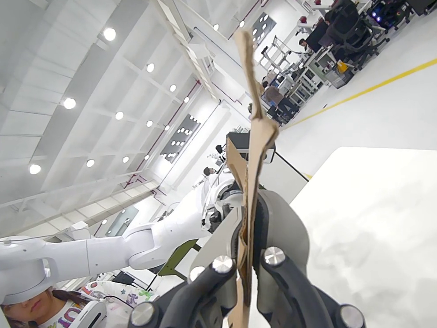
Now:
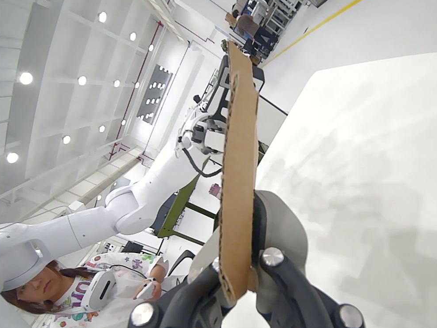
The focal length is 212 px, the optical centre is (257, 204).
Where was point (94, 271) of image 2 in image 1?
[87, 299]
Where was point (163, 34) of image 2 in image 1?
[199, 90]
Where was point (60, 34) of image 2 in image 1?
[110, 74]
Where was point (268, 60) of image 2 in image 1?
[288, 125]
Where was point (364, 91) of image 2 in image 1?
[385, 175]
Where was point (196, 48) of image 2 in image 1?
[225, 106]
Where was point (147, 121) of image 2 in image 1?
[168, 160]
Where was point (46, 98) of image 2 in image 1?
[83, 124]
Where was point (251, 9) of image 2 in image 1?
[278, 82]
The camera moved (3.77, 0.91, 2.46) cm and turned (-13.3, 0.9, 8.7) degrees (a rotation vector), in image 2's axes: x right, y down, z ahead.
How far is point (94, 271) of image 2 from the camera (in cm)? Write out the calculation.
Same point in image 1: (87, 299)
Lens distortion: too large to triangulate
Depth by eye ≈ 83.2 cm
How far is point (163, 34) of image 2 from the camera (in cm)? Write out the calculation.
Same point in image 1: (199, 90)
Lens distortion: too large to triangulate
Depth by eye ≈ 521.0 cm
